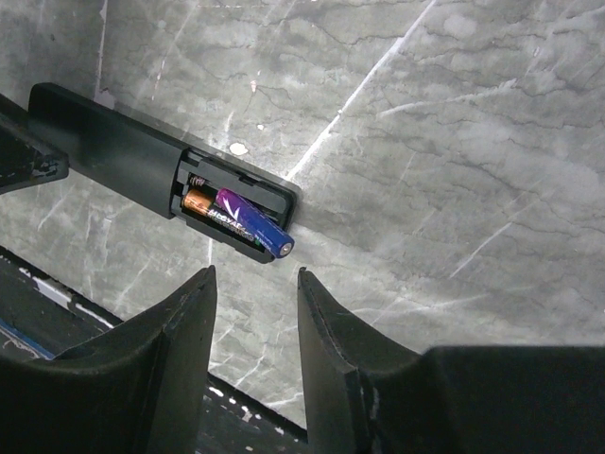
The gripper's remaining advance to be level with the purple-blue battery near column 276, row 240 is 2 centimeters.
